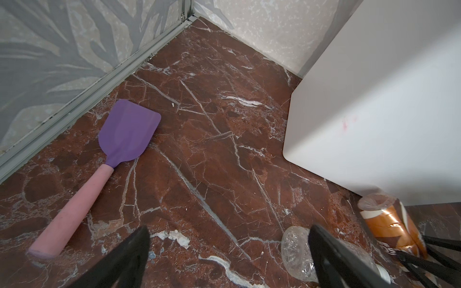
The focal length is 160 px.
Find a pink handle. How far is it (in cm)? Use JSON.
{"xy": [48, 245], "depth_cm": 16.5}
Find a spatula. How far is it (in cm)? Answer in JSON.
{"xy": [130, 125], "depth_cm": 25.3}
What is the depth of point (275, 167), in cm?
31.9
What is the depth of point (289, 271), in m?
0.23
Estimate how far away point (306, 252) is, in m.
0.21
